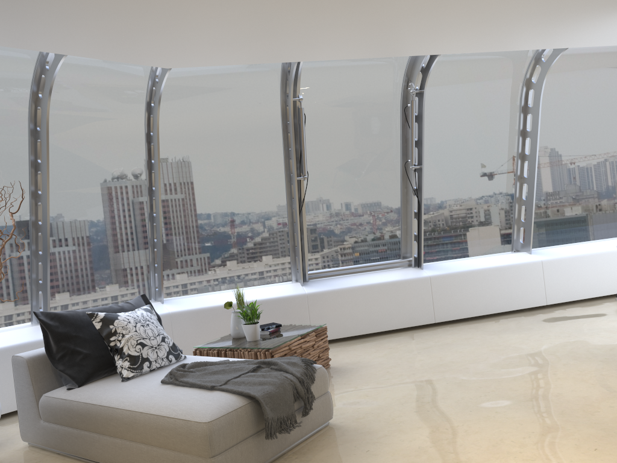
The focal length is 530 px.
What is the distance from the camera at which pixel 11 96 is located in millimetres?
4796

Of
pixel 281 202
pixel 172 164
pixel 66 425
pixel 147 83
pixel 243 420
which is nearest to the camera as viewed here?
pixel 243 420

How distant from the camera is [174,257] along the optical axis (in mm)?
6264

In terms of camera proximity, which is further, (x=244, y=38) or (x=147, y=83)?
(x=147, y=83)

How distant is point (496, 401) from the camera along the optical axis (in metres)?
3.79

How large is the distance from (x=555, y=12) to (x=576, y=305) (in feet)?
12.9

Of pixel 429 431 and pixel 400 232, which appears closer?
pixel 429 431

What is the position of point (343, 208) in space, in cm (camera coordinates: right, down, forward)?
(43, -28, 658)

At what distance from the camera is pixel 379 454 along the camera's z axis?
3.15 metres

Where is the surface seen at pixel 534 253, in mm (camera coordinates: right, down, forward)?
(2979, 290, 7035)

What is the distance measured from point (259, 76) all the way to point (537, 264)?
4153mm

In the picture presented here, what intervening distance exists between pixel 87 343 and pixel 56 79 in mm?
2558

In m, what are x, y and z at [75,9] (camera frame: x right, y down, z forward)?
(-1.46, -1.39, 3.36)

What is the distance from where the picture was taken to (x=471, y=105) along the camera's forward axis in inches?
260

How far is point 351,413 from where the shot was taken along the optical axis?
3883 mm

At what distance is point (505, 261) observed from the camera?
6.82 metres

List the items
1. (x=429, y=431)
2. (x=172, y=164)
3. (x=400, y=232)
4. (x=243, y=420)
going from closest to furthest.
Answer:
(x=243, y=420)
(x=429, y=431)
(x=172, y=164)
(x=400, y=232)

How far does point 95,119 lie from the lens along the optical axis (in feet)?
17.7

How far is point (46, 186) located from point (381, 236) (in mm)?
3855

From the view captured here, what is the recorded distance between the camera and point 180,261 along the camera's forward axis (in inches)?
248

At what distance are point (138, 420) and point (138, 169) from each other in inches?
132

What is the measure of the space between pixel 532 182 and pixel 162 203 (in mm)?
4573

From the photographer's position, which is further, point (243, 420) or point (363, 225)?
point (363, 225)
